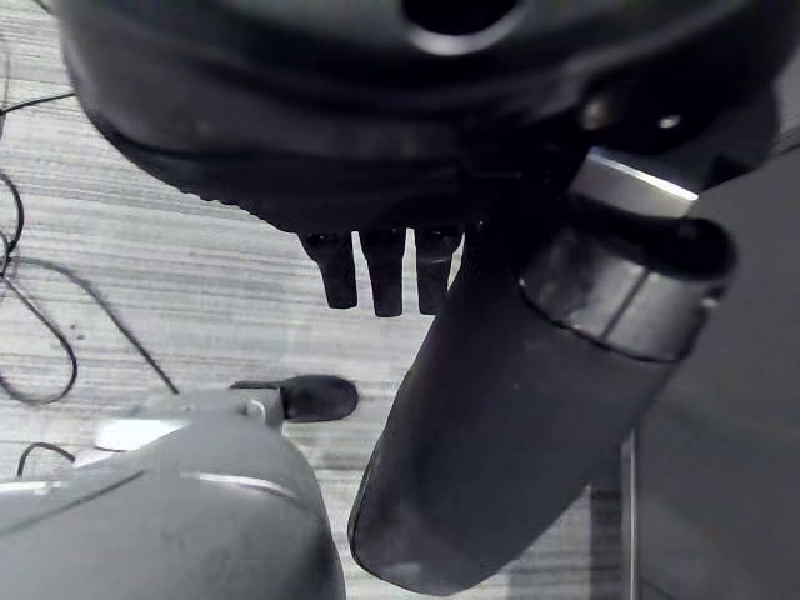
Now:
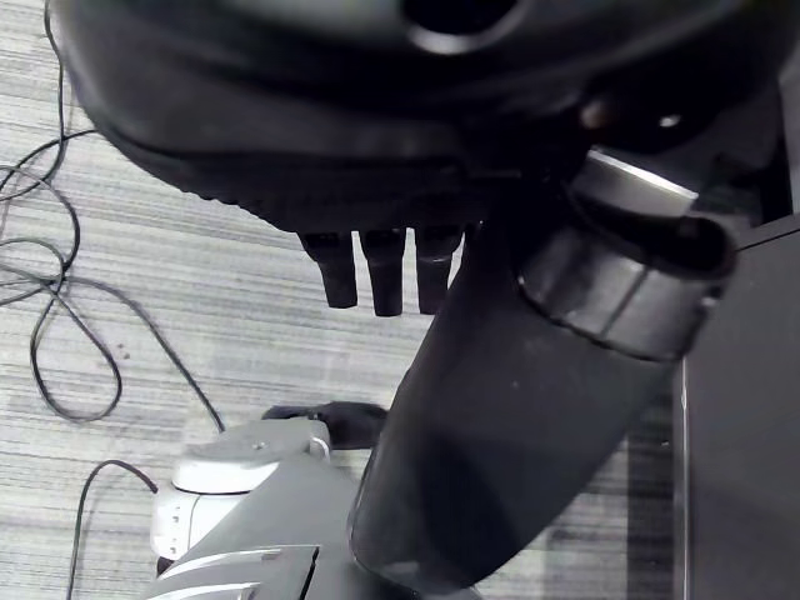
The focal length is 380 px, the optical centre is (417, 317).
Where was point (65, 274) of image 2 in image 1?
[10, 255]
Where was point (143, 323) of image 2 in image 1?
[95, 302]
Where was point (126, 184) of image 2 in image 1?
[69, 158]
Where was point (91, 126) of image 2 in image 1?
[30, 100]
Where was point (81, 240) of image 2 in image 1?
[25, 219]
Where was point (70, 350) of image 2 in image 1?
[21, 333]
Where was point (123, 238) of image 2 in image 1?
[68, 214]
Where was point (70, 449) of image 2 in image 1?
[30, 432]
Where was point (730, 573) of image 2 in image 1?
[677, 514]
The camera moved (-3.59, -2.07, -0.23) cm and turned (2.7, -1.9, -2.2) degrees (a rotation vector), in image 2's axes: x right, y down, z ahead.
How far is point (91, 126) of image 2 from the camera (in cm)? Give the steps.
Match in image 1: (30, 100)
Lens distortion: too large to triangulate
Estimated depth ≈ 55.6 cm
